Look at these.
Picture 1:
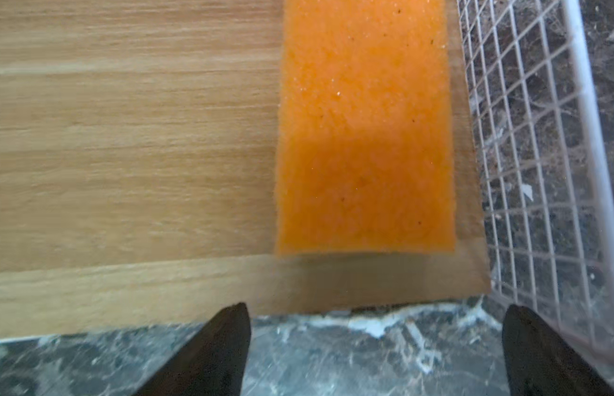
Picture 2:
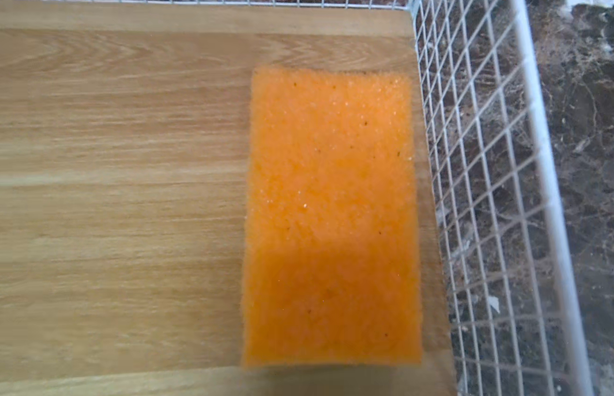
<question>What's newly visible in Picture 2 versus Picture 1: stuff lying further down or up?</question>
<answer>up</answer>
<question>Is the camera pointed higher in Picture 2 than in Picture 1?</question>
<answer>yes</answer>
